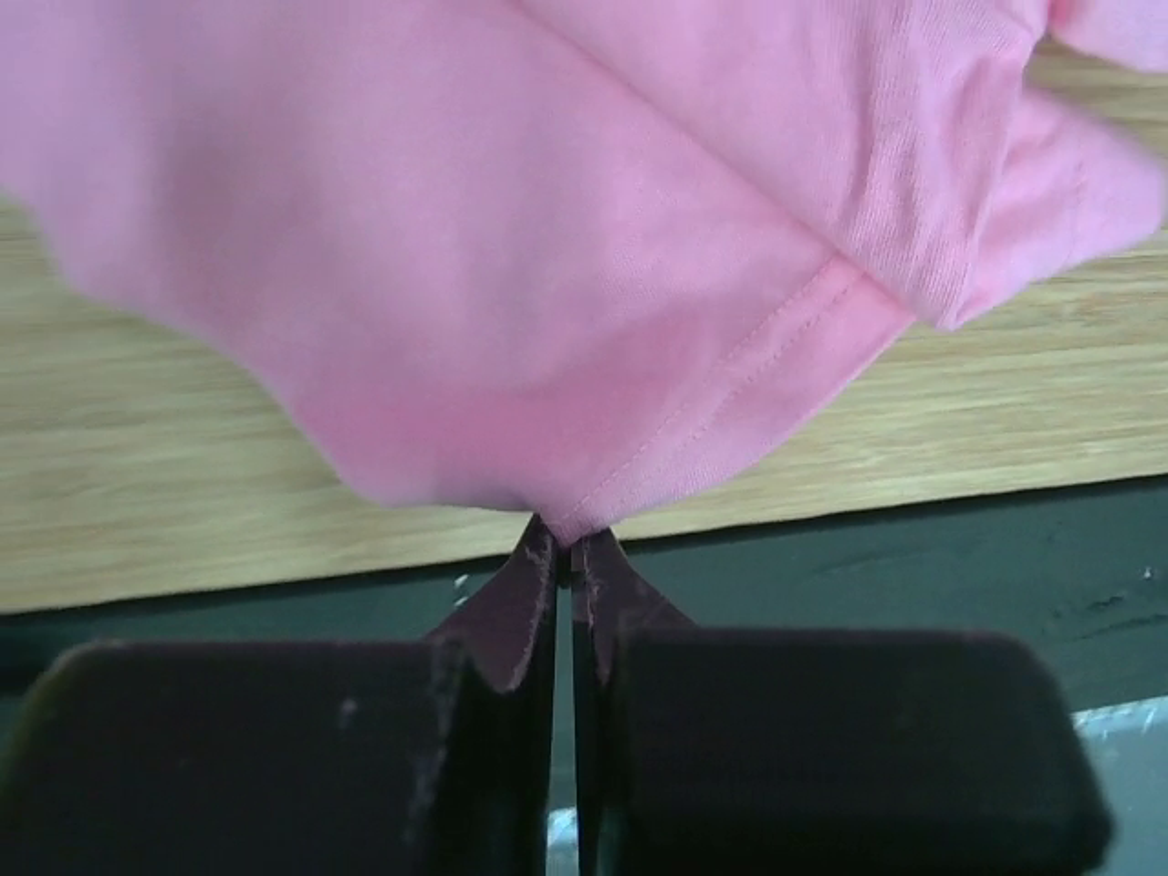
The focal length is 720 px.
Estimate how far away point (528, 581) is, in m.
0.105
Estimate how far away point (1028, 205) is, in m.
0.136
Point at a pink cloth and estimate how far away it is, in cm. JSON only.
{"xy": [550, 256], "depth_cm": 12.7}
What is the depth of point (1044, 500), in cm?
19.8
